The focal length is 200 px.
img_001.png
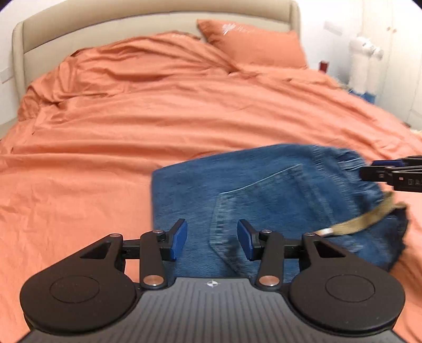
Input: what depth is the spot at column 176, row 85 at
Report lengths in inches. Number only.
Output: 23.7
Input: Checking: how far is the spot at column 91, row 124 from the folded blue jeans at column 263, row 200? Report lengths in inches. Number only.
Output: 17.1
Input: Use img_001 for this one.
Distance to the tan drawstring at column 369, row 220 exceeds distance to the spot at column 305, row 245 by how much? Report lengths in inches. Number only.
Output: 3.8
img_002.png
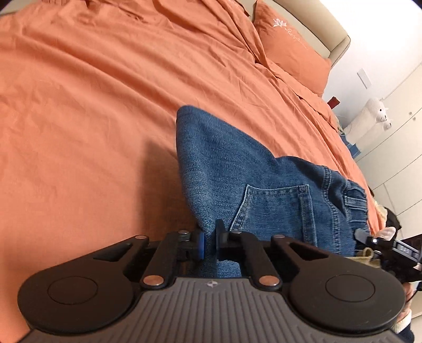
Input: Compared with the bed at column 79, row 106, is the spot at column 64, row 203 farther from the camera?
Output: Nope
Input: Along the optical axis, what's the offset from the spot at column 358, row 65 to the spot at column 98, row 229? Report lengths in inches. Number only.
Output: -42.5
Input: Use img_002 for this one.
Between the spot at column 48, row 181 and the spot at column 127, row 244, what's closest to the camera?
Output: spot at column 127, row 244
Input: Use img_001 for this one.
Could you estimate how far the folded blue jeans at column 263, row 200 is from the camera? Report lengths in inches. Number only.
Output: 8.4
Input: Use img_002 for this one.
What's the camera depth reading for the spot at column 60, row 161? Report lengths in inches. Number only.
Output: 6.9
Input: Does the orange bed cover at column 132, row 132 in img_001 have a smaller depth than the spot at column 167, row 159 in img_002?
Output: Nope
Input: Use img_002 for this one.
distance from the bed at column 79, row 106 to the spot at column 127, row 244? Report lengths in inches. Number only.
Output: 9.1
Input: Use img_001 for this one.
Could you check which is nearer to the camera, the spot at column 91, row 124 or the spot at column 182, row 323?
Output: spot at column 182, row 323
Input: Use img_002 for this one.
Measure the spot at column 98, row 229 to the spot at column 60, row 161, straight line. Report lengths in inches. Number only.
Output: 3.6
